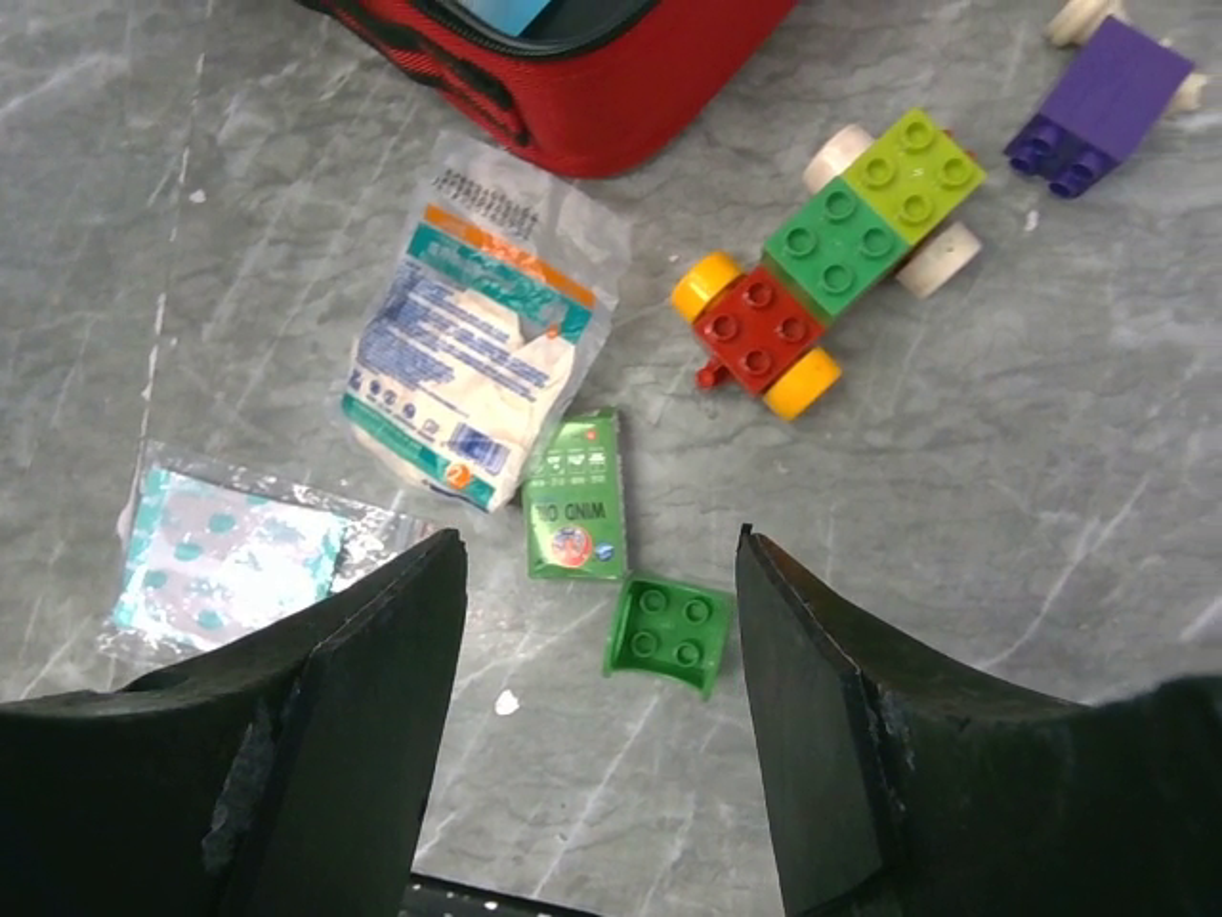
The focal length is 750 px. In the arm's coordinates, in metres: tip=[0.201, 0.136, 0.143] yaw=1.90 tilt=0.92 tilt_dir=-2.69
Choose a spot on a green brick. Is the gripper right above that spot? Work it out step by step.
Green brick: at (913, 176)
Spot straight below the gripper: (673, 516)
Offset right in the picture ≈ 0.080 m
Offset up in the picture ≈ 0.106 m
Picture right, in the arm's axes = (cos(yaw), sin(yaw)) = (cos(1.90), sin(1.90)) = (-0.323, 0.946)
Picture up, in the arm's axes = (-sin(yaw), cos(yaw)) = (-0.946, -0.323)
Move = offset right × picture right + offset up × picture up = 0.080 × (-0.323, 0.946) + 0.106 × (-0.946, -0.323) = (-0.126, 0.041) m
Goal = tip + move = (0.201, 0.136) + (-0.126, 0.041) = (0.075, 0.177) m
Length of the move = √((-0.126)² + 0.041²) = 0.133 m
Lined up (within 0.02 m)? 0.133 ≥ 0.02, so no
